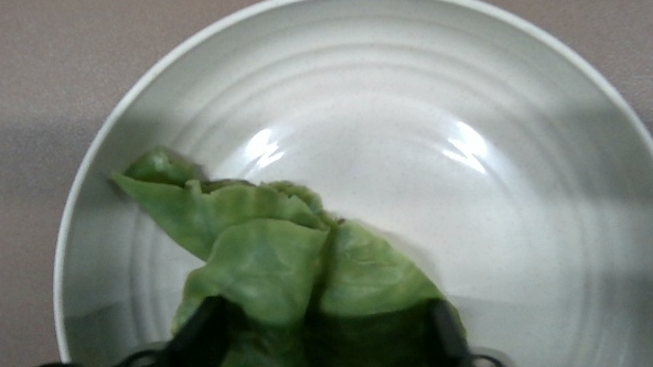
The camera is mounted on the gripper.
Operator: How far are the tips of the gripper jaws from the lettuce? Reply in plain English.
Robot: From the fingertips, the distance to the lettuce comes to 0.024 m.
